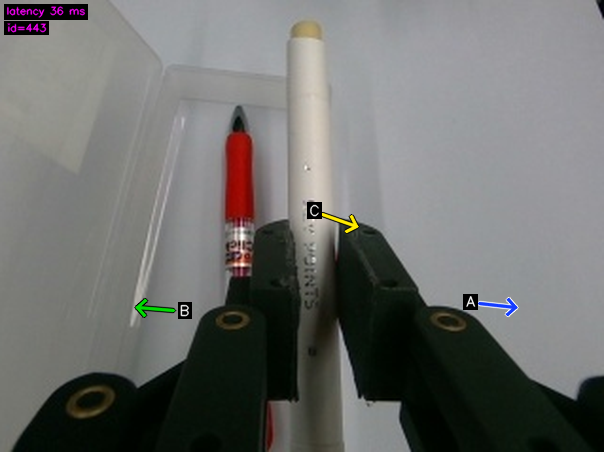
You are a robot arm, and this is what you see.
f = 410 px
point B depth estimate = 15.5 cm.
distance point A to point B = 15.0 cm.
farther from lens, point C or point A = Point A.
